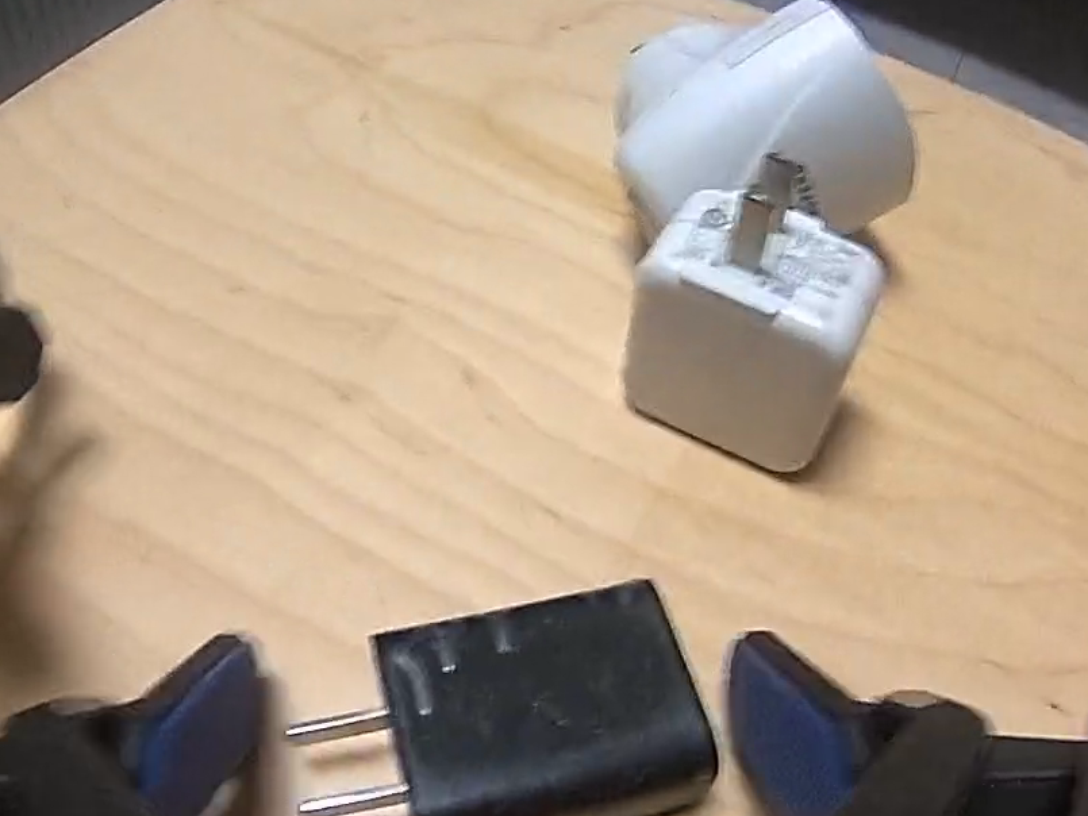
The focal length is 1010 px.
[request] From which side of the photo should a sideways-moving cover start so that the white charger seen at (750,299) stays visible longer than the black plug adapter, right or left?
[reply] left
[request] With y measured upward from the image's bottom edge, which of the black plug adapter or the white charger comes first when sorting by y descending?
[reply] the white charger
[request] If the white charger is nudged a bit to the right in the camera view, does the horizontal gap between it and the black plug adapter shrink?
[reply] no
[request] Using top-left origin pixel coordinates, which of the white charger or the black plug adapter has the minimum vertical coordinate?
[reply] the white charger
